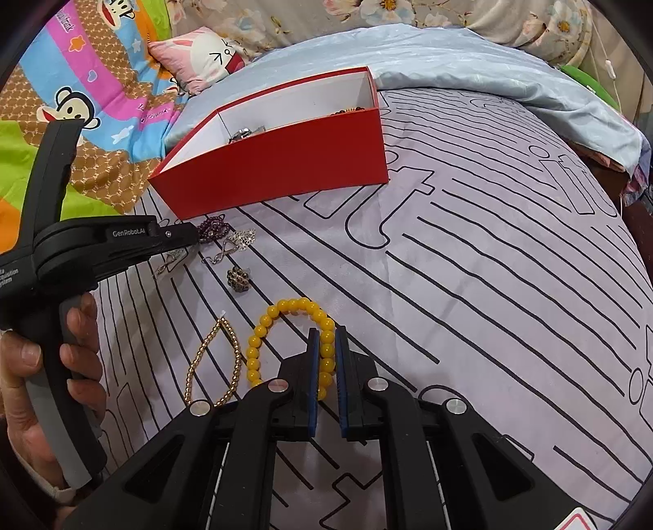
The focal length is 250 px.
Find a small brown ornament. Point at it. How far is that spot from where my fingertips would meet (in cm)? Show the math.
Where the fingertips would meet: pixel (329, 344), depth ≈ 12.9 cm
Small brown ornament: pixel (238, 279), depth ≈ 17.0 cm
Ahead = object depth − fingertip depth = 17.0 − 12.9 = 4.1 cm
Right of the fingertips ≈ -6.4 cm
Down from the fingertips ≈ -3.3 cm
Total distance = √(ahead² + right² + down²) = √(4.1² + (-6.4)² + (-3.3)²) = 8.3 cm
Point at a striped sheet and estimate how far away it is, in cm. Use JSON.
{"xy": [490, 285], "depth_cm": 12.8}
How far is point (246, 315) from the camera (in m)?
0.163
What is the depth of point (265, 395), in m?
0.067
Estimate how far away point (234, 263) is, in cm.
19.2
